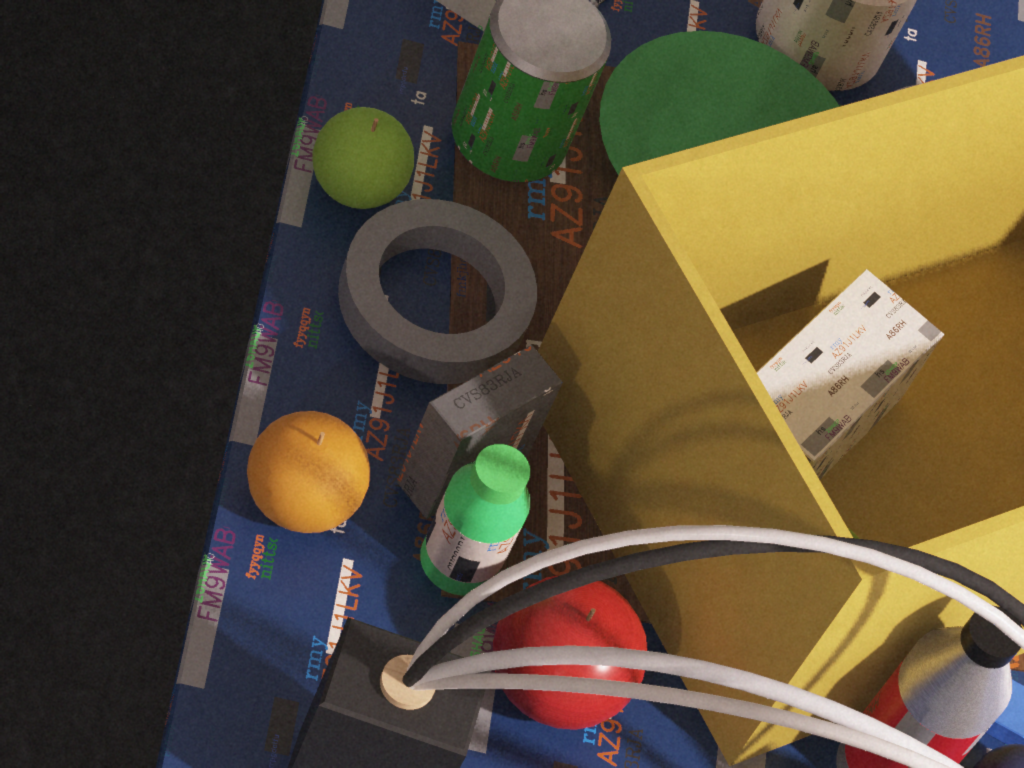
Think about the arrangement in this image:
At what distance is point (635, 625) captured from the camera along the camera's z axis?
1612 millimetres

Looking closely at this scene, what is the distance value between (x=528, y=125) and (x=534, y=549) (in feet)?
0.856

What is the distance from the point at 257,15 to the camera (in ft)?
9.769

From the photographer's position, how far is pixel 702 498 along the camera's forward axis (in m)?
1.598

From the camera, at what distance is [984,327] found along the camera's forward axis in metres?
1.860

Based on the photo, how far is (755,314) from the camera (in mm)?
1808

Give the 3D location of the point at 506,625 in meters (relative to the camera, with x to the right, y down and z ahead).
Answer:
(-0.003, 0.130, 1.608)

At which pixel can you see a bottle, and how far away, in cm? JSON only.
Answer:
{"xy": [477, 520], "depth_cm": 161.0}

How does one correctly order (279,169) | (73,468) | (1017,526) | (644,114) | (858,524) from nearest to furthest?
(1017,526) → (858,524) → (644,114) → (73,468) → (279,169)

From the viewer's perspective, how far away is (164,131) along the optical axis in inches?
113.19

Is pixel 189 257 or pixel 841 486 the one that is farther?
pixel 189 257

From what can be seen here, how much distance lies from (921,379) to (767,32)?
0.259 metres

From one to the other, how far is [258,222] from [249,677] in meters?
1.272

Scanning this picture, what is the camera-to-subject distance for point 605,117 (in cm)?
185.1

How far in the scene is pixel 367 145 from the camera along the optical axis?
1756mm

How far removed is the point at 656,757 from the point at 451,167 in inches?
15.81

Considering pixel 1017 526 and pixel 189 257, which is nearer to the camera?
pixel 1017 526

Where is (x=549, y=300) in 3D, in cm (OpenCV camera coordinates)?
(2.2, -5.0, 179.4)
